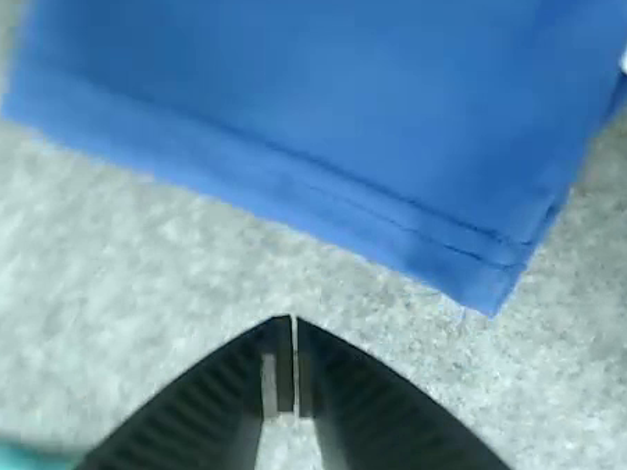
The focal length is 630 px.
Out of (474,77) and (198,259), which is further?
(198,259)

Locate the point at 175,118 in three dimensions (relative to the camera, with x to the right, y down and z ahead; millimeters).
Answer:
(-37, -31, 168)

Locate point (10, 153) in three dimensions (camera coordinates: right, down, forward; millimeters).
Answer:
(-84, -23, 178)

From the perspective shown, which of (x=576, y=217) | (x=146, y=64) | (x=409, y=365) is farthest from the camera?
(x=409, y=365)

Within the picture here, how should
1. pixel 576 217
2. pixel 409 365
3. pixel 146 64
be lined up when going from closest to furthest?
pixel 146 64, pixel 576 217, pixel 409 365

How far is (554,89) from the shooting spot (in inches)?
6.47

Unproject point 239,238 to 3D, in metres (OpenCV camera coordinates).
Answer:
(-0.022, 0.001, 0.188)

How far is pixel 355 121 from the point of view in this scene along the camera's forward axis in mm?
169

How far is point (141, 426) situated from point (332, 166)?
0.314ft

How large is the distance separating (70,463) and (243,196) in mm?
119

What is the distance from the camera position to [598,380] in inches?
8.12

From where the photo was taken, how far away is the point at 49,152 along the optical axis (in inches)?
7.00

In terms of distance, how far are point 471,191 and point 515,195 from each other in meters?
0.012

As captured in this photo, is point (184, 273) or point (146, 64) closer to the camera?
point (146, 64)

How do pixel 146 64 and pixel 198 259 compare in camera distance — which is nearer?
pixel 146 64

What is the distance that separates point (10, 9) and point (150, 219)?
0.065m

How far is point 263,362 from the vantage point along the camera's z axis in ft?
0.388

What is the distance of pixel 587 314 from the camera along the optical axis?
19.8 cm

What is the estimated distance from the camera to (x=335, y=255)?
0.624 feet

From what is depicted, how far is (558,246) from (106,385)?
151 millimetres

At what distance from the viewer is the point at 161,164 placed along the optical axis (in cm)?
17.3

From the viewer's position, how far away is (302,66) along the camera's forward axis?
0.163 metres

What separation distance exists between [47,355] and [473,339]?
137 mm
